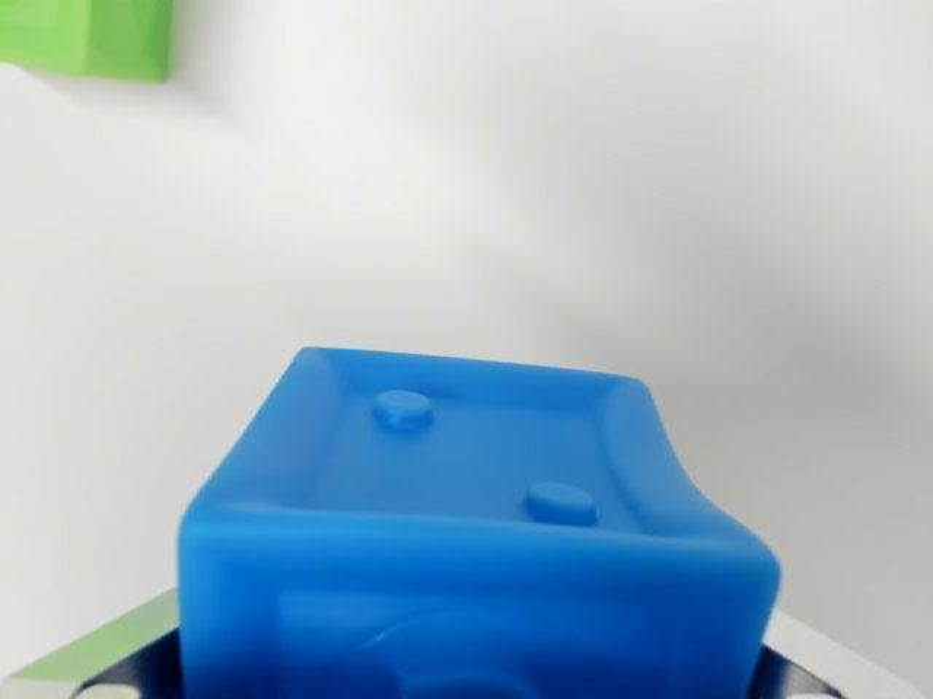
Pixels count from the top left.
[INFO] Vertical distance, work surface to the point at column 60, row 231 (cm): 0.0
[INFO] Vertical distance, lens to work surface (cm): 24.1
